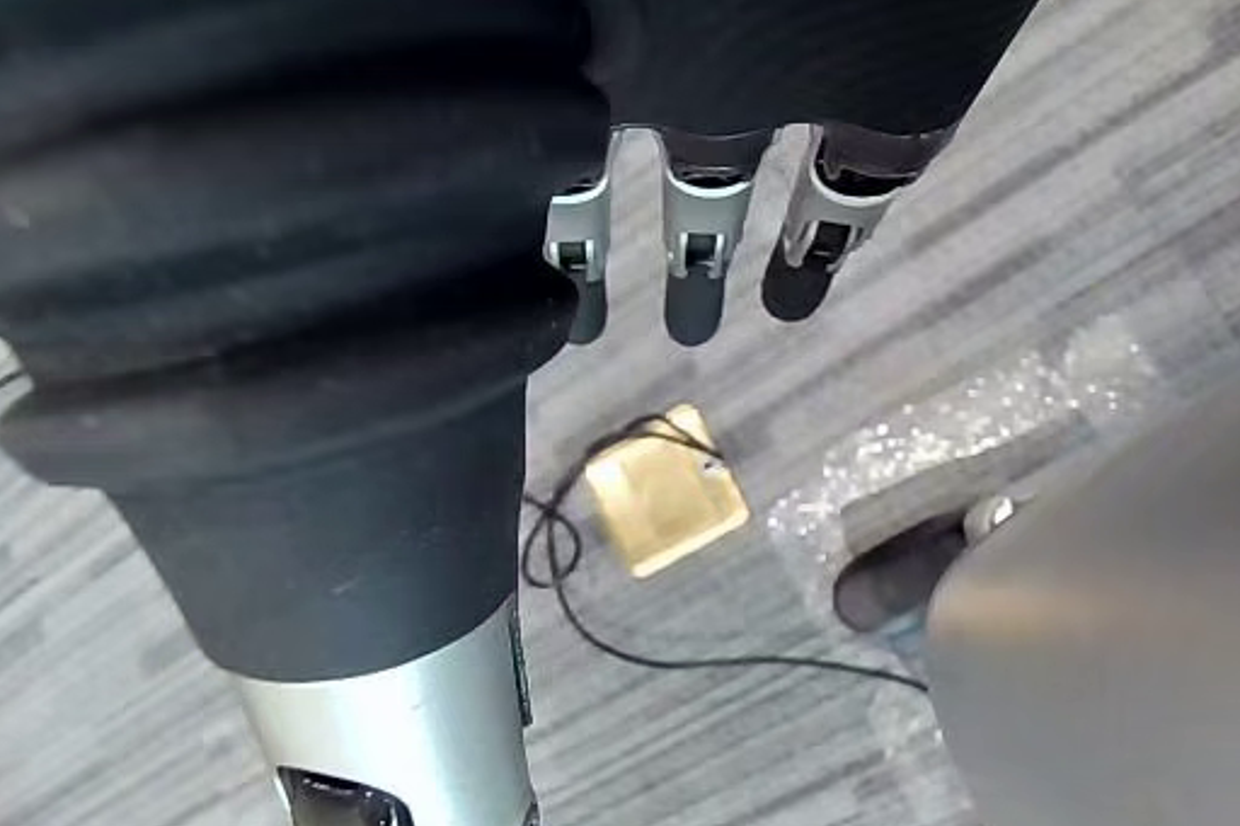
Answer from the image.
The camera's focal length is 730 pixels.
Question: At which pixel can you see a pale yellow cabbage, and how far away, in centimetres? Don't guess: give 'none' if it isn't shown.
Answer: none

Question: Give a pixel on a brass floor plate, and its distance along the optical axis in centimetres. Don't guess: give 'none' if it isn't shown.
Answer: 664,500, 62.6 centimeters

